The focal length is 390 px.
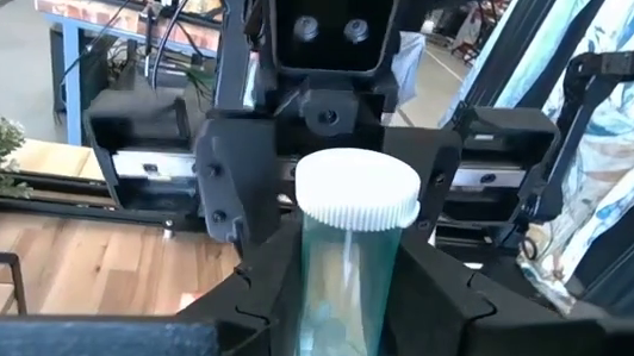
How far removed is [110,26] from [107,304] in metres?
1.196

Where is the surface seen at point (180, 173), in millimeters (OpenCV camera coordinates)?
(-62, -2, 175)

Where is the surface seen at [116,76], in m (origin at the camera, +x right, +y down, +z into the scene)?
(-1.192, -0.602, 2.259)

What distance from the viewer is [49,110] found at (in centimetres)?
215.3

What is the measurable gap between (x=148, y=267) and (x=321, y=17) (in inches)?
19.36

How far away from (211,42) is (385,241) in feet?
4.915

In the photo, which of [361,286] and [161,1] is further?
[161,1]

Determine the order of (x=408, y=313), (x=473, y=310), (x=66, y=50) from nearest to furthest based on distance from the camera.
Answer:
(x=473, y=310) < (x=408, y=313) < (x=66, y=50)

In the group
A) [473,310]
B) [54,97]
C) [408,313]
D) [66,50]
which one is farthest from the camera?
[54,97]

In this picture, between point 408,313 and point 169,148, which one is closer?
point 408,313

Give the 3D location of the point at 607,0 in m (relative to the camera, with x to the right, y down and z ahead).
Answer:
(1.625, -0.995, 2.148)

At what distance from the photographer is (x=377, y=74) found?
0.513 feet

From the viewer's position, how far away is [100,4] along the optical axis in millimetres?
1340

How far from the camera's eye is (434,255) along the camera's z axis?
0.275ft

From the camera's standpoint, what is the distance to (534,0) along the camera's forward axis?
1.600 feet

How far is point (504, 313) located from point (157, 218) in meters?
0.598

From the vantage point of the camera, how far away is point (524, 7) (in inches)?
19.54

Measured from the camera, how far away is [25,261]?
482 mm

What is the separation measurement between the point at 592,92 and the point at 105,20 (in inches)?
56.73

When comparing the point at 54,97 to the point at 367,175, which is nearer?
the point at 367,175

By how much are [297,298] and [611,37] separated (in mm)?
2765

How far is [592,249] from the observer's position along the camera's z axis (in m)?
2.038

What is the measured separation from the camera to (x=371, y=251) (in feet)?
0.279
